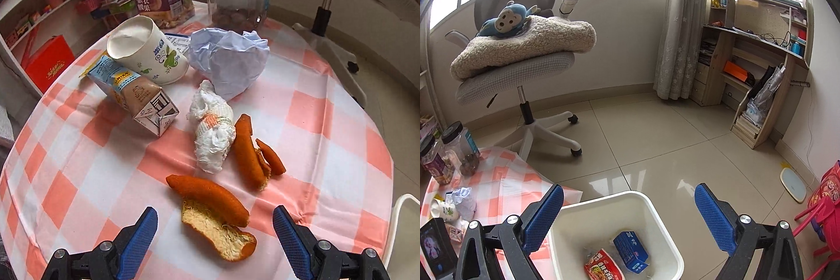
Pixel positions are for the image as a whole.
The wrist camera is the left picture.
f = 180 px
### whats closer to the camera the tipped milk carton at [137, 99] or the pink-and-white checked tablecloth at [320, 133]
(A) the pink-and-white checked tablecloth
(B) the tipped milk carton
(B)

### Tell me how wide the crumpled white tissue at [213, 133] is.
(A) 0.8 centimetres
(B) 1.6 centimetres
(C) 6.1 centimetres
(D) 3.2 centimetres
(D)

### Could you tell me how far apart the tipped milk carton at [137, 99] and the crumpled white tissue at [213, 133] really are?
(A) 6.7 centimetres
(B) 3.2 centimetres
(A)

